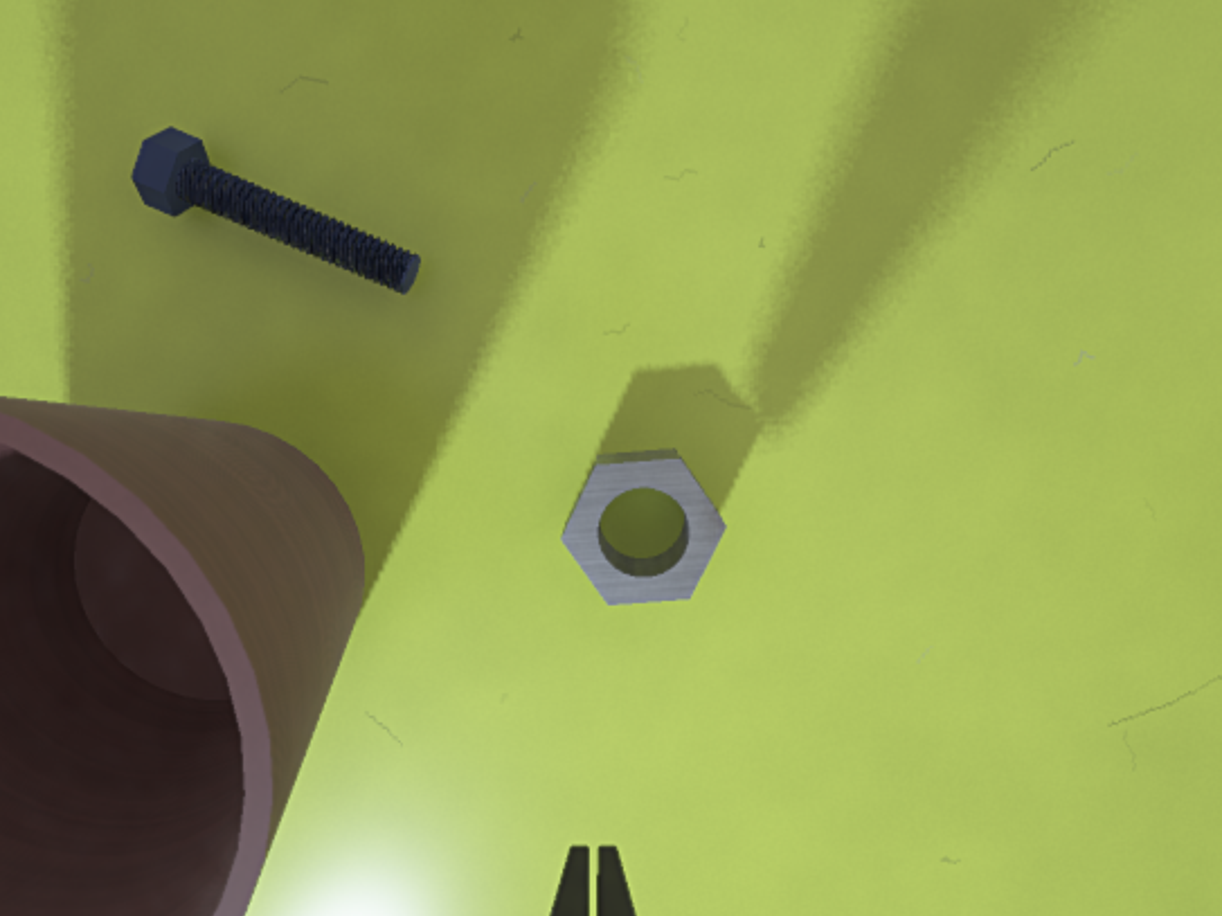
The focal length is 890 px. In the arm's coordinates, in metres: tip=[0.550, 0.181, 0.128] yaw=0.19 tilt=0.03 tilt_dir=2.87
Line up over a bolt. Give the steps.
Bolt: at (190, 183)
Going straight down, the gripper lands at: (600, 714)
Error right in the picture ~ -0.072 m
Error up in the picture ~ 0.099 m
Picture right, in the arm's axes = (cos(yaw), sin(yaw)) = (cos(0.19), sin(0.19)) = (0.982, 0.189)
Picture up, in the arm's axes = (-sin(yaw), cos(yaw)) = (-0.189, 0.982)
Move = error right * picture right + error up * picture up = -0.072 * (0.982, 0.189) + 0.099 * (-0.189, 0.982) = (-0.089, 0.084) m
Target = tip + move = (0.550, 0.181) + (-0.089, 0.084) = (0.461, 0.265) m
Distance to move = sqrt((-0.089)**2 + 0.084**2) = 0.122 m
Lined up before moving (within 0.02 m)? 0.122 >= 0.02, so no
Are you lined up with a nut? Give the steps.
Nut: at (653, 570)
Going straight down, the gripper lands at: (600, 714)
Error right in the picture ~ 0.009 m
Error up in the picture ~ 0.032 m
Picture right, in the arm's axes = (cos(yaw), sin(yaw)) = (cos(0.19), sin(0.19)) = (0.982, 0.189)
Picture up, in the arm's axes = (-sin(yaw), cos(yaw)) = (-0.189, 0.982)
Move = error right * picture right + error up * picture up = 0.009 * (0.982, 0.189) + 0.032 * (-0.189, 0.982) = (0.003, 0.033) m
Target = tip + move = (0.550, 0.181) + (0.003, 0.033) = (0.553, 0.214) m
Distance to move = sqrt(0.003**2 + 0.033**2) = 0.033 m
Lined up (within 0.02 m)? 0.033 >= 0.02, so no
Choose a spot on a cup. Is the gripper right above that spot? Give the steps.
Cup: at (97, 687)
Going straight down, the gripper lands at: (600, 714)
Error right in the picture ~ -0.093 m
Error up in the picture ~ 0.009 m
Picture right, in the arm's axes = (cos(yaw), sin(yaw)) = (cos(0.19), sin(0.19)) = (0.982, 0.189)
Picture up, in the arm's axes = (-sin(yaw), cos(yaw)) = (-0.189, 0.982)
Move = error right * picture right + error up * picture up = -0.093 * (0.982, 0.189) + 0.009 * (-0.189, 0.982) = (-0.093, -0.009) m
Target = tip + move = (0.550, 0.181) + (-0.093, -0.009) = (0.457, 0.172) m
Distance to move = sqrt((-0.093)**2 + (-0.009)**2) = 0.093 m
Lined up (within 0.02 m)? 0.093 >= 0.02, so no
